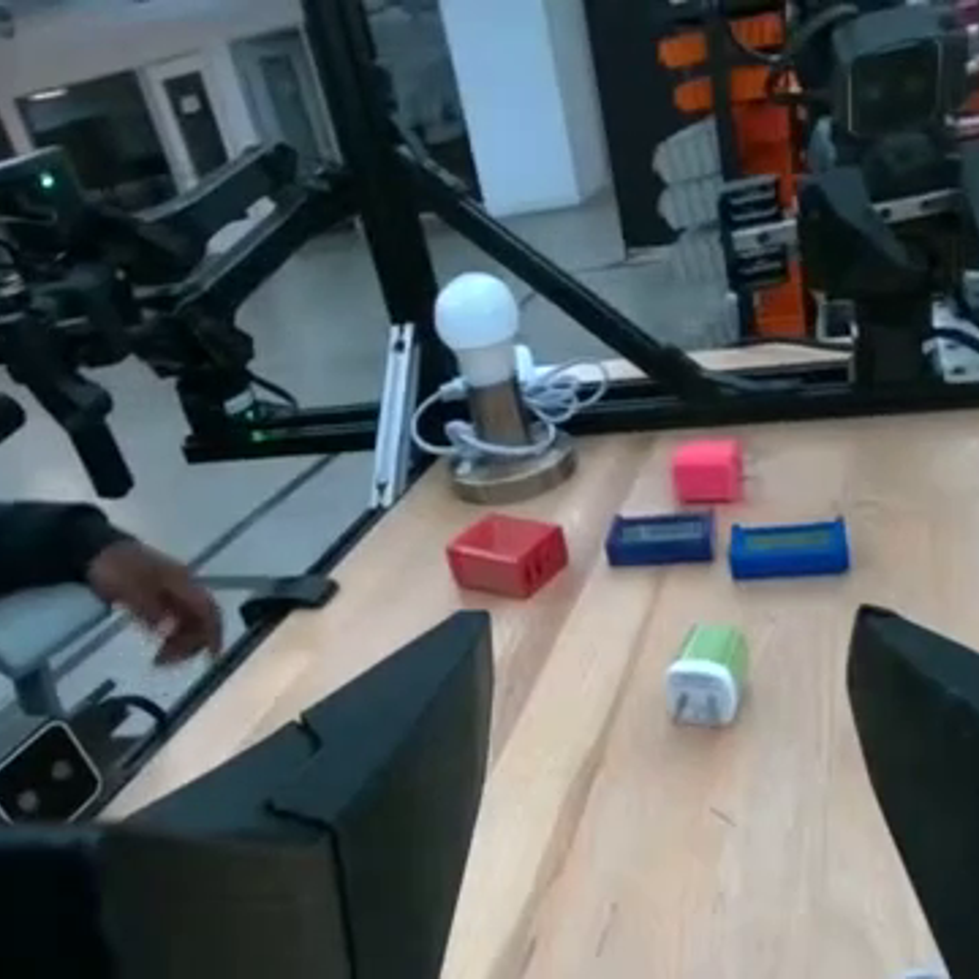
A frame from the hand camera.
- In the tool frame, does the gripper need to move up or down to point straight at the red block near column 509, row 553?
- down
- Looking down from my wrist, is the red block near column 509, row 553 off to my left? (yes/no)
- yes
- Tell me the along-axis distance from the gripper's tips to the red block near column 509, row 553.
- roughly 360 millimeters
